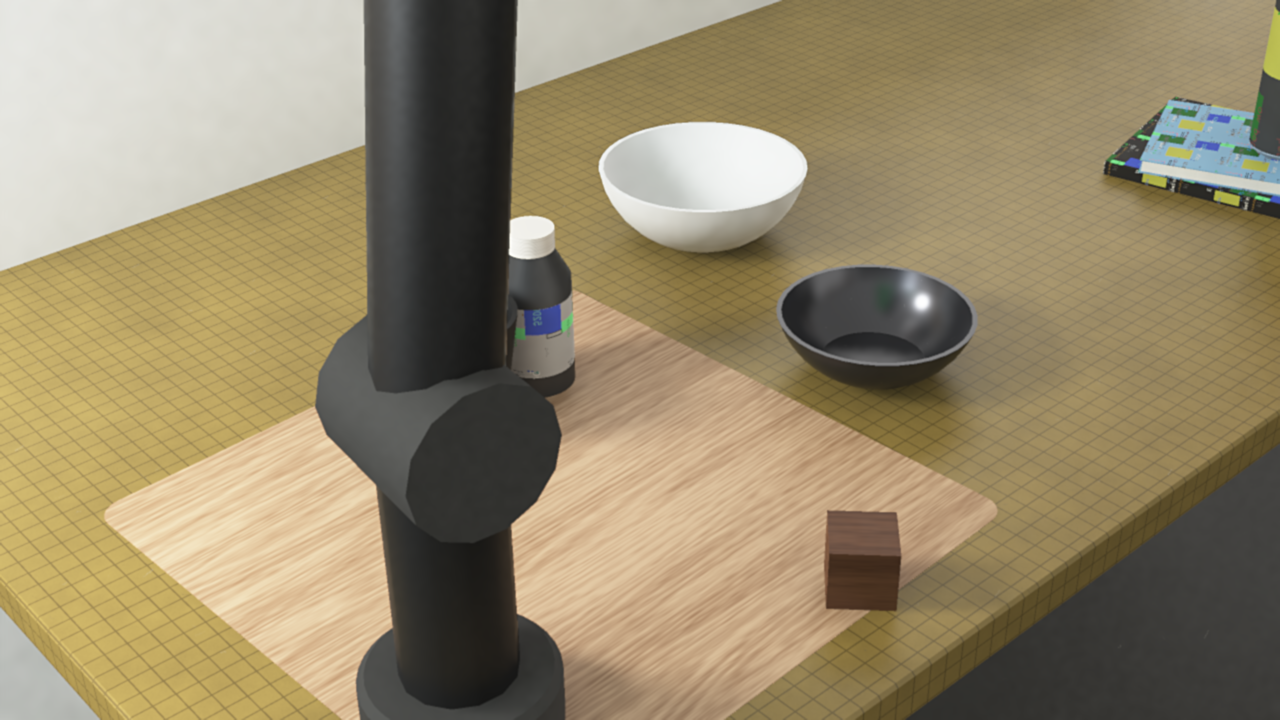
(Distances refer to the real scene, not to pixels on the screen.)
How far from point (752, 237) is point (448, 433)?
54.6 centimetres

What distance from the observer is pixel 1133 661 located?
5.874ft

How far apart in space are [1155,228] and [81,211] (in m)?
0.778

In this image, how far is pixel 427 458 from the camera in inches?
26.08

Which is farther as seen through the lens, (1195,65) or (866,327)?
(1195,65)

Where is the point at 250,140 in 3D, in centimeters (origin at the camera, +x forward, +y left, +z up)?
(128.7, 29.8, 16.8)

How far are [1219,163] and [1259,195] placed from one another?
1.61 inches

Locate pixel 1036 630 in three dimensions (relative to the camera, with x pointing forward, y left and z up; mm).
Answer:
(1834, -433, -295)

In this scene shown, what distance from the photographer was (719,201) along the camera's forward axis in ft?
4.117

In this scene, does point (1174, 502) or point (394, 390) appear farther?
point (1174, 502)

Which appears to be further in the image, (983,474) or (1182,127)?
(1182,127)

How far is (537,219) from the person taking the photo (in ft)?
3.324

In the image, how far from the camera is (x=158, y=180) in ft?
4.089

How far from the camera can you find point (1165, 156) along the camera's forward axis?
127.5 cm

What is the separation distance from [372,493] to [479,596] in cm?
24.3

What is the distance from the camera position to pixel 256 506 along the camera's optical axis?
0.949 metres

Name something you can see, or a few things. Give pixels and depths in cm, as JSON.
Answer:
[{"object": "bottle", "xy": [541, 307], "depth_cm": 100.7}, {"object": "cube", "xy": [862, 560], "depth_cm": 85.0}]

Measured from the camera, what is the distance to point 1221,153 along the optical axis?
1.278 metres
